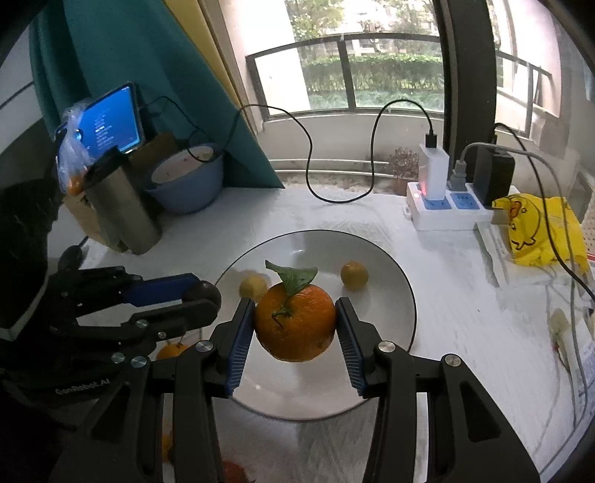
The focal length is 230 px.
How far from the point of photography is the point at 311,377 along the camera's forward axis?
15.2 cm

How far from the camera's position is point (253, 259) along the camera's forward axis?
229mm

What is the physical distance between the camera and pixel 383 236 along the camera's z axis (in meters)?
0.25

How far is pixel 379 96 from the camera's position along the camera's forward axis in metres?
1.39

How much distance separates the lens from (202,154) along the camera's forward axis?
37.5cm

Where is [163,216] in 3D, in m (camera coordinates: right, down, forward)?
(-0.255, -0.050, 0.393)

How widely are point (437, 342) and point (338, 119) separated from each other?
68.84 inches

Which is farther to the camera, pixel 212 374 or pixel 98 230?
pixel 98 230

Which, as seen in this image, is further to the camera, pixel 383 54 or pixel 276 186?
pixel 383 54

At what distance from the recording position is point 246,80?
1.54m

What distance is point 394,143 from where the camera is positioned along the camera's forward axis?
4.879 feet

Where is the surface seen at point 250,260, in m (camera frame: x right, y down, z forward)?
(-0.045, 0.019, 0.228)

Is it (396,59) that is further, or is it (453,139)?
(396,59)

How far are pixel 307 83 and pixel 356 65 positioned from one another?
1.369ft

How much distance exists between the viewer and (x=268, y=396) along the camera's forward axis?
0.14 m

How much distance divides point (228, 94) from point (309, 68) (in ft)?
5.23

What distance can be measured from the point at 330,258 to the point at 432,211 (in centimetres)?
13.0
